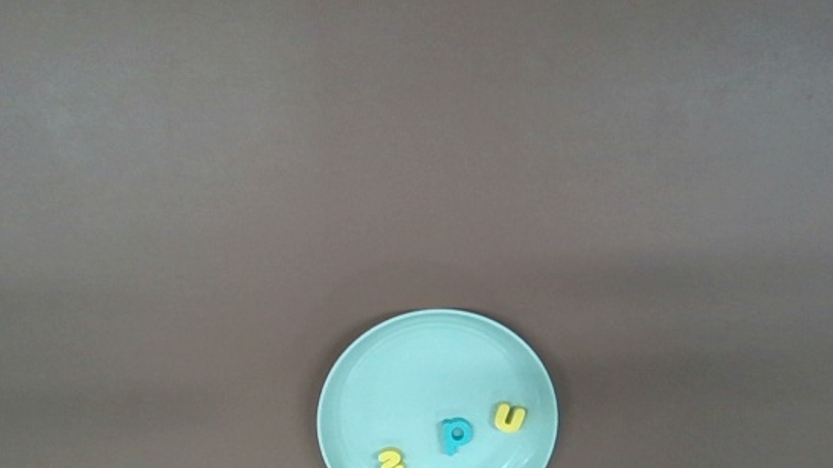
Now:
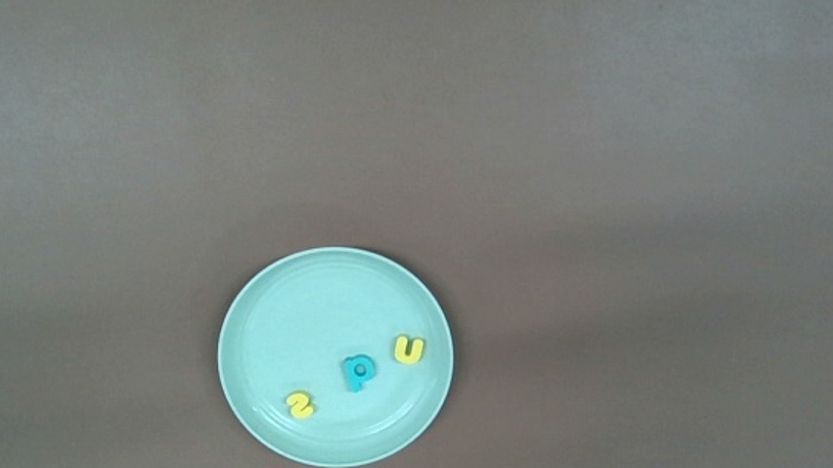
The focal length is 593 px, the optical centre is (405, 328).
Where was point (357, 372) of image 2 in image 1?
[454, 436]
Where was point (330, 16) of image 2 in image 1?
[473, 79]
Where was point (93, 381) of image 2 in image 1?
[186, 417]
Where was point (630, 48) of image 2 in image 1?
[773, 135]
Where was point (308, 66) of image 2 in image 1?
[445, 126]
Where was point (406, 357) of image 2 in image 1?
[506, 425]
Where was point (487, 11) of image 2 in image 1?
[631, 88]
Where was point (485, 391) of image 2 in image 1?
[581, 466]
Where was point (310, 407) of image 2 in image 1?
[401, 466]
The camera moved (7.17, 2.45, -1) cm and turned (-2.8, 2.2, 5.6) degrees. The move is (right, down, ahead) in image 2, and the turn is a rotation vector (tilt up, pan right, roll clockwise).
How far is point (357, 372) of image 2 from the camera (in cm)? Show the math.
Same point in image 1: (454, 436)
Lens distortion: small
Corrected for the turn = (454, 436) rotated by (2.8, -2.2, -5.6) degrees = (440, 402)
Shift in x = 440 - 357 = 83 px
Pixels from centre = 440 - 405 = 35 px
Depth = (focal length · move right - pixels from centre · move ahead) / shift = (593 · 7.17 - 35 · (-1)) / 83 = (4251.81 - (-35)) / 83 = 4286.81 / 83 = 51.6 cm
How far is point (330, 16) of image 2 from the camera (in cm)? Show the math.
Same point in image 1: (473, 79)
Lens distortion: small
Corrected for the turn = (473, 79) rotated by (2.8, -2.2, -5.6) degrees = (425, 41)
Shift in x = 425 - 330 = 95 px
Pixels from centre = 425 - 405 = 20 px
Depth = (focal length · move right - pixels from centre · move ahead) / shift = (593 · 7.17 - 20 · (-1)) / 95 = (4251.81 - (-20)) / 95 = 4271.81 / 95 = 45.0 cm
